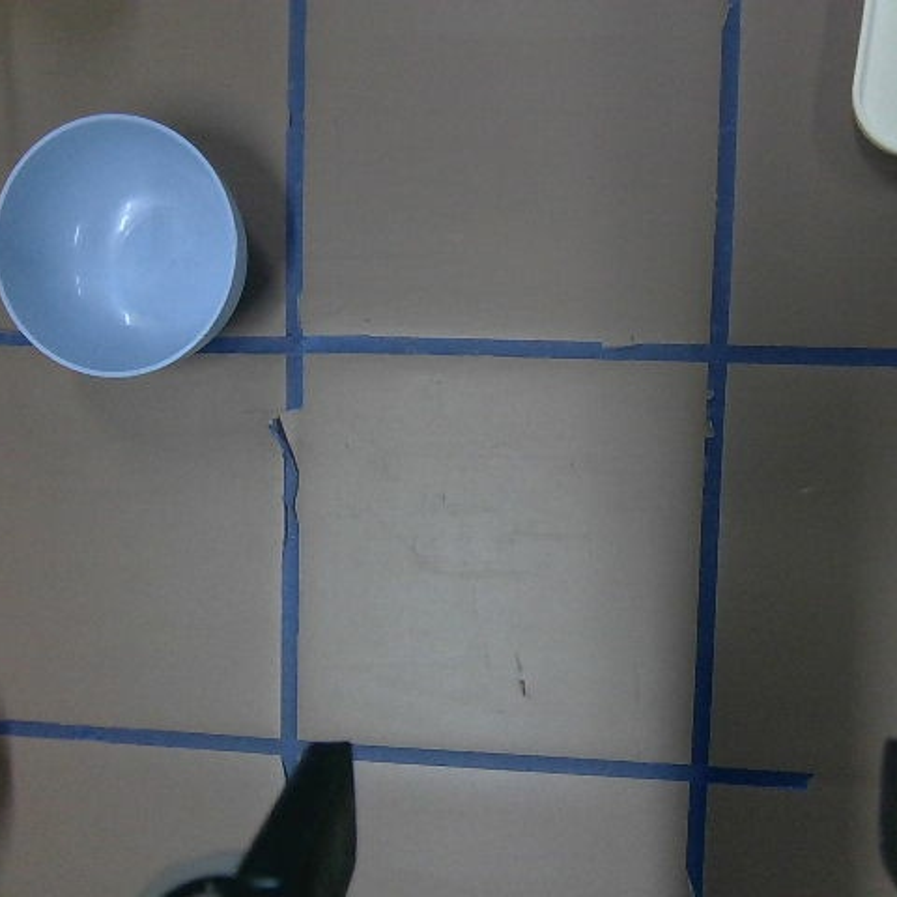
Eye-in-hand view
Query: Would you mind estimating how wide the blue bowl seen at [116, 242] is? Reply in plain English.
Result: The blue bowl seen at [116, 242] is roughly 0.130 metres across.
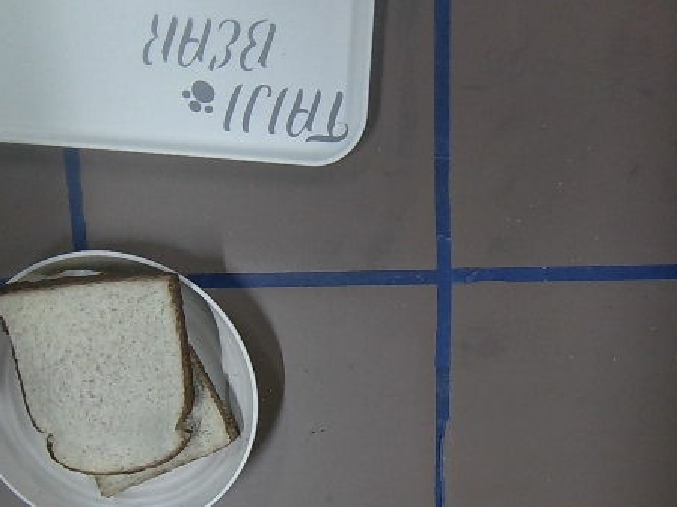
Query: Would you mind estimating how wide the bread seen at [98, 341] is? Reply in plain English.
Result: The bread seen at [98, 341] is roughly 0.106 metres across.
